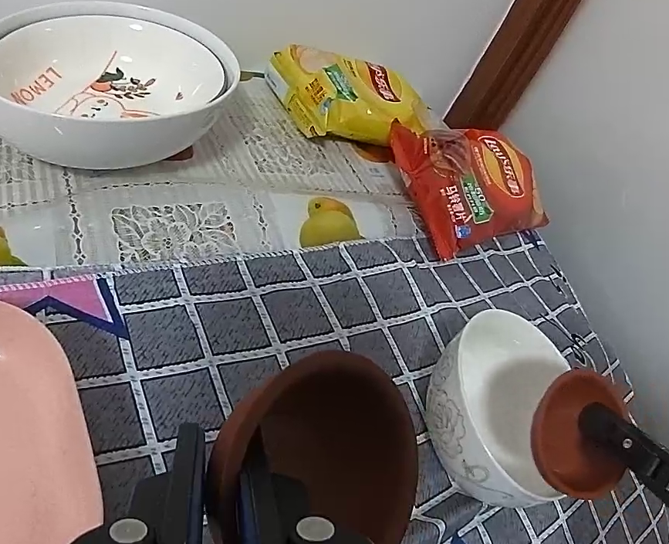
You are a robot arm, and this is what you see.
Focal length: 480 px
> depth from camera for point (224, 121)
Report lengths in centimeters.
Point (224, 121) appears at a camera distance of 39.0 centimeters.
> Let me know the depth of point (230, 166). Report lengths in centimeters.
Point (230, 166) lies at roughly 35.5 centimeters from the camera.
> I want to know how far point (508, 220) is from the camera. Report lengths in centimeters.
Point (508, 220) has a depth from the camera of 43.0 centimeters.
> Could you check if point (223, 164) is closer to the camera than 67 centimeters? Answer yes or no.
Yes.
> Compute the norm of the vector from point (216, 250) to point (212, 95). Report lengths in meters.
Going straight from point (216, 250) to point (212, 95) covers 0.118 meters.
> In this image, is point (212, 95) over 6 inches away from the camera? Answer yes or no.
Yes.
